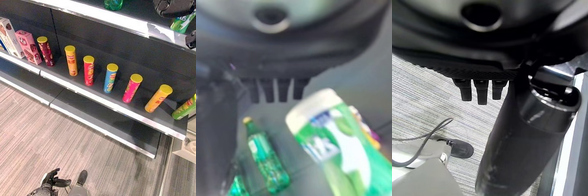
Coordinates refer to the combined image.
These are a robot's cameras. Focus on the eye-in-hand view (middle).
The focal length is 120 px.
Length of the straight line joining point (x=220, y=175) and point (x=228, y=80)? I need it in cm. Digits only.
5.2

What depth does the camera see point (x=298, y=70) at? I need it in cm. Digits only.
6.0

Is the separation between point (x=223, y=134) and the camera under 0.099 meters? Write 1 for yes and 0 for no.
1

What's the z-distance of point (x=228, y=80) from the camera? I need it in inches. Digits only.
2.3

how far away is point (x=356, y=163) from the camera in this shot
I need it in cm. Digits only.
8.1

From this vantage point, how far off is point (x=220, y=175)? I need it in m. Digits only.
0.063

